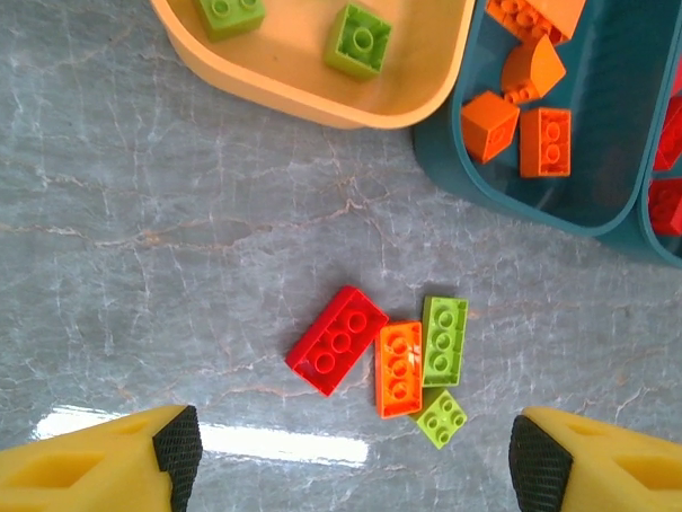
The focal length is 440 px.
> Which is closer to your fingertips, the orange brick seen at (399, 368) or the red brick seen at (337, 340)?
the red brick
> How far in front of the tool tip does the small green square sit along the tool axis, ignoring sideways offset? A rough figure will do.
7 in
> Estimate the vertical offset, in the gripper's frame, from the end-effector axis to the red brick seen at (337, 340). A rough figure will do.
down: 4 in
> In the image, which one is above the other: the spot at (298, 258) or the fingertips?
the spot at (298, 258)
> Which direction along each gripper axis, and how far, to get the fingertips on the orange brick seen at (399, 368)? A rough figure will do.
right: 1 in, down: 5 in and forward: 7 in
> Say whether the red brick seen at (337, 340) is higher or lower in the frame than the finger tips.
higher
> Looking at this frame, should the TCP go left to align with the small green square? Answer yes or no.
no
